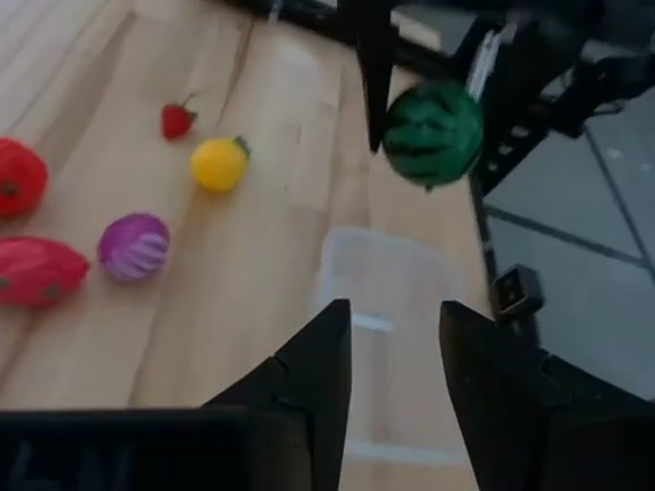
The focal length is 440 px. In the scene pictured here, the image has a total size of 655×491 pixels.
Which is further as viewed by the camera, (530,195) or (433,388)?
(530,195)

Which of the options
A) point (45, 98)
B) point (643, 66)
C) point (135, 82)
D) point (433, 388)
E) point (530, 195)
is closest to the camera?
point (433, 388)

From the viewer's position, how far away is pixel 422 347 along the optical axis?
42.6cm

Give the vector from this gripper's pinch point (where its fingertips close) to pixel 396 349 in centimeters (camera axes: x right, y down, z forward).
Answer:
(4.8, 7.9, 30.6)

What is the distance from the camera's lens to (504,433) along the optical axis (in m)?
0.07

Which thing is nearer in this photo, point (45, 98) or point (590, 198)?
point (45, 98)

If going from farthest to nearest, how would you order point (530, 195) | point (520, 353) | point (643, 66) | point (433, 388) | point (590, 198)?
point (590, 198), point (530, 195), point (643, 66), point (433, 388), point (520, 353)

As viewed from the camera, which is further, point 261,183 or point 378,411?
point 261,183

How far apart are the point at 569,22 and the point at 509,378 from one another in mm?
226

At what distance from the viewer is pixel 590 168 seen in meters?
2.62

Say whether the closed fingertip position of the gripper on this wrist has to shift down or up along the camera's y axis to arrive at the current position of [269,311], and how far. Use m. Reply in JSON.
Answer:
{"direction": "down", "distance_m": 0.038}

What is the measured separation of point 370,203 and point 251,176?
13.9 cm

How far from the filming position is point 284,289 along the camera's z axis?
1.348 ft

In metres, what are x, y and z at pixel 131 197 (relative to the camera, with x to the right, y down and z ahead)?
(-0.176, -0.044, 0.411)

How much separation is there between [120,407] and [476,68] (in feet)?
2.10

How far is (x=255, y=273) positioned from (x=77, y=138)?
0.21 meters

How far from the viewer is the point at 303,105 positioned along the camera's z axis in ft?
1.89

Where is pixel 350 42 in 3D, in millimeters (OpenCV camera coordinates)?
(36, -320, 698)

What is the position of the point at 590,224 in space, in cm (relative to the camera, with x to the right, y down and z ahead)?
(140.8, -11.4, 227.0)

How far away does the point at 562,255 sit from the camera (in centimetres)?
203.5

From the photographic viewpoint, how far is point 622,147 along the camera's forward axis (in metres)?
2.97

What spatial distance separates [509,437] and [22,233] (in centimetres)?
39.6

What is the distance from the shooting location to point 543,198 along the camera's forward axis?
7.389ft

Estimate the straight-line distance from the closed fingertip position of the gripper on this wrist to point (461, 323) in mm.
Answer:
23

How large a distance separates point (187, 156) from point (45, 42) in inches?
7.74

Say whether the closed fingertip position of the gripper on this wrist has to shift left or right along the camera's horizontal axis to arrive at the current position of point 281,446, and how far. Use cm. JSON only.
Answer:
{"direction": "left", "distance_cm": 2.2}

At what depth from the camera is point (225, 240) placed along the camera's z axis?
0.42 meters
